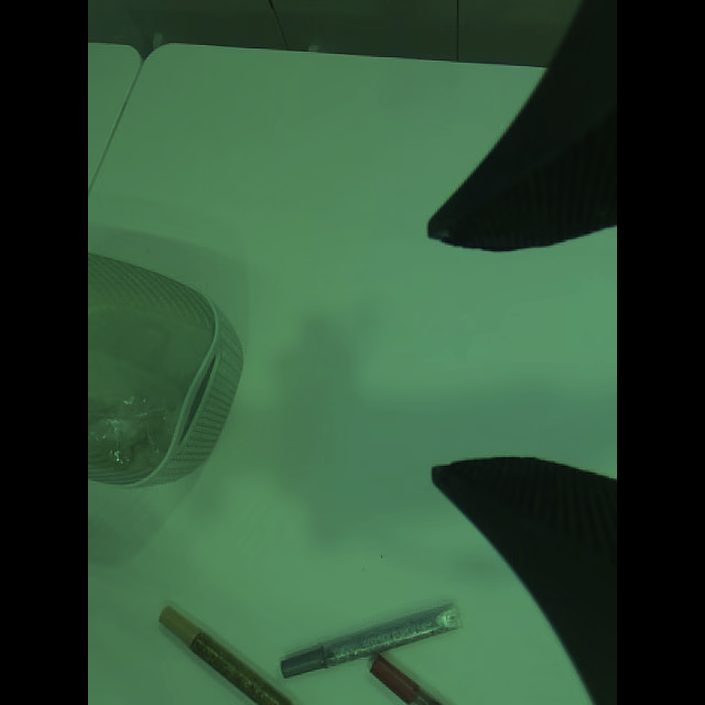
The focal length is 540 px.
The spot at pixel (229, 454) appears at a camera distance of 44.5 centimetres.
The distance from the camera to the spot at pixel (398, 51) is 54.2 centimetres.
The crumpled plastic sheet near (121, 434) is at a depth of 42.5 centimetres.
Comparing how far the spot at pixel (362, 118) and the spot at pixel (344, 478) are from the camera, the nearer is the spot at pixel (344, 478).
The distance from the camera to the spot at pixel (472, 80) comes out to 48.9 centimetres.
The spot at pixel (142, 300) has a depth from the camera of 46.9 centimetres.
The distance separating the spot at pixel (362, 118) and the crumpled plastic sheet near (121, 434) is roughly 34.9 centimetres.
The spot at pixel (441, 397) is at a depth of 42.0 centimetres.
